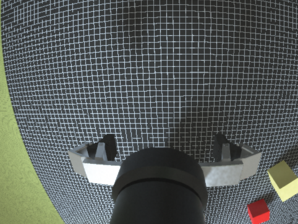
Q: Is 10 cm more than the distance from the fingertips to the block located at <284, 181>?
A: no
